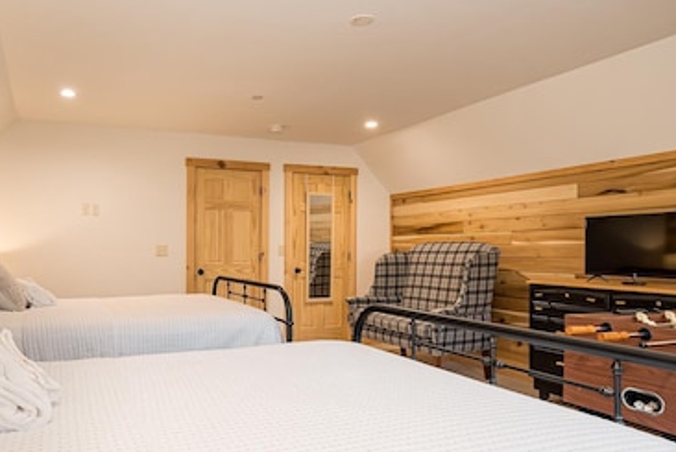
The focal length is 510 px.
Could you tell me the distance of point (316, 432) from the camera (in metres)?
1.08

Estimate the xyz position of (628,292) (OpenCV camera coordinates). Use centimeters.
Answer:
(178, 43, 360)

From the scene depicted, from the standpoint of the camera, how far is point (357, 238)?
596cm

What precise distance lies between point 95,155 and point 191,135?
96cm

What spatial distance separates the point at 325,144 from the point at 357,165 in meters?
0.47

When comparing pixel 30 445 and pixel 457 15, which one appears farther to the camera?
pixel 457 15

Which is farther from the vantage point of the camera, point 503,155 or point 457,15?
point 503,155

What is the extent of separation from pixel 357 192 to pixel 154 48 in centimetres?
345

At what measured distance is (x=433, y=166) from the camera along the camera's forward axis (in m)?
5.42

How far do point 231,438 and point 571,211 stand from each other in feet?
13.2

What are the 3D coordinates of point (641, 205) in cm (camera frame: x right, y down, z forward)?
(208, -13, 405)

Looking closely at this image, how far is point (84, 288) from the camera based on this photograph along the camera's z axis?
173 inches

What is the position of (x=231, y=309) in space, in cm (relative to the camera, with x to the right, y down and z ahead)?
(-64, 49, 293)

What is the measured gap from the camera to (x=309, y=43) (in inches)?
116

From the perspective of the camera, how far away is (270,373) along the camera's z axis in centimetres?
158

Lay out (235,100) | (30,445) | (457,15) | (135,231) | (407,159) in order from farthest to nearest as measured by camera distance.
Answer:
(407,159), (135,231), (235,100), (457,15), (30,445)

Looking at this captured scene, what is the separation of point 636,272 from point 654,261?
0.42ft

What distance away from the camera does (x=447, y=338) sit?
4.34 metres

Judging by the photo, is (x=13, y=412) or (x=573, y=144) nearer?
(x=13, y=412)

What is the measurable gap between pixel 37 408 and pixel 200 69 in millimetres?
2616

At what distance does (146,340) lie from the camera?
246 centimetres

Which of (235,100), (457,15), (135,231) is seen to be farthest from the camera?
(135,231)

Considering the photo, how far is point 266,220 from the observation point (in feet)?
17.7
